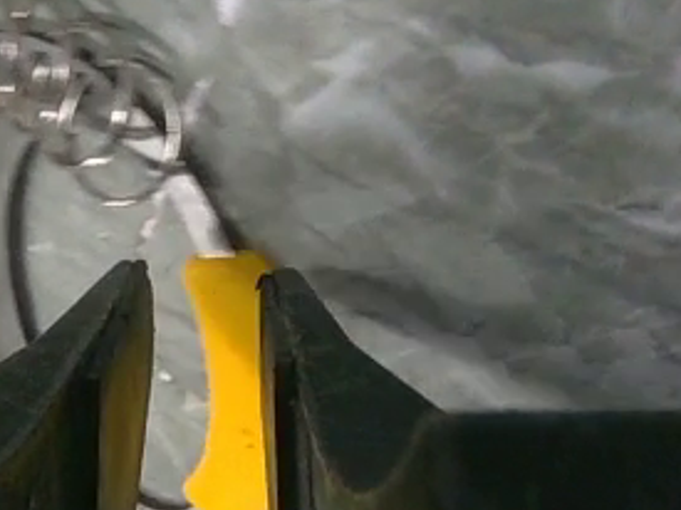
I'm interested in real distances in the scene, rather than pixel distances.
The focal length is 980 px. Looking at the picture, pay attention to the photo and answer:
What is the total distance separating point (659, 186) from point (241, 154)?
6.1 centimetres

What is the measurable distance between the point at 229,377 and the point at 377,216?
0.044m

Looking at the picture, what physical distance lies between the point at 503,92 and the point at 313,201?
3.8cm

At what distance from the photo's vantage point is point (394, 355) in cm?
15.5

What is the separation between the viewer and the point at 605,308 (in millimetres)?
128

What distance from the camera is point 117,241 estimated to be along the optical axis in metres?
0.177

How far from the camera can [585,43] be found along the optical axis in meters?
0.107

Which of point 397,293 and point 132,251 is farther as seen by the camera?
point 132,251

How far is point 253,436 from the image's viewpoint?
6.74 inches

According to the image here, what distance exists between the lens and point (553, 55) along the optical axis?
0.110m

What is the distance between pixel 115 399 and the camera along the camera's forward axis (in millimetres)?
107

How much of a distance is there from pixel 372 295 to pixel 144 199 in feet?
0.145

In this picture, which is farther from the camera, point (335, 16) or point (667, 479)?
point (335, 16)

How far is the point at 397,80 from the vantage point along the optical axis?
0.403 ft

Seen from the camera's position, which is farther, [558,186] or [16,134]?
[16,134]

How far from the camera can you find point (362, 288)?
150 mm

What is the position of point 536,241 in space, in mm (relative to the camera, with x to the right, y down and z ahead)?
(25, -2, 127)

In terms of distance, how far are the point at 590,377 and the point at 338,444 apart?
0.066m

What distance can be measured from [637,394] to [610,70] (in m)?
0.048

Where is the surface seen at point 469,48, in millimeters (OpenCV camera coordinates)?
(15, -24, 115)

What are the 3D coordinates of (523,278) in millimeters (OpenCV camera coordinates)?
(24, 3, 132)

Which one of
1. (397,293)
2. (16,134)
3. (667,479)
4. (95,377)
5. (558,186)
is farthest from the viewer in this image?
(16,134)

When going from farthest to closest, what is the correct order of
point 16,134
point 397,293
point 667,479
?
point 16,134, point 397,293, point 667,479
